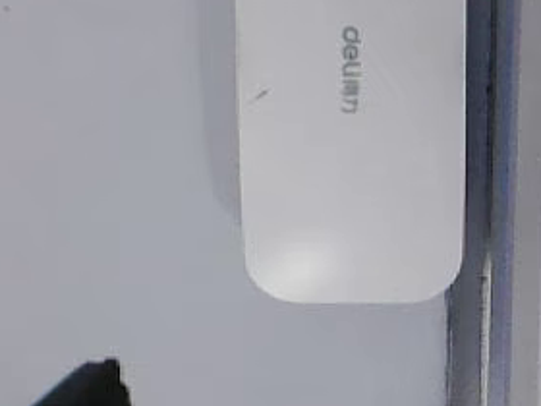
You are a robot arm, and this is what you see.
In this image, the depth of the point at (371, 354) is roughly 29.0 centimeters.
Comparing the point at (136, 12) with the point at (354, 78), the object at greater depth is the point at (136, 12).
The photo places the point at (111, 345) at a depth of 29.9 centimeters.
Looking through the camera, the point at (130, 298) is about 29.6 centimeters away.
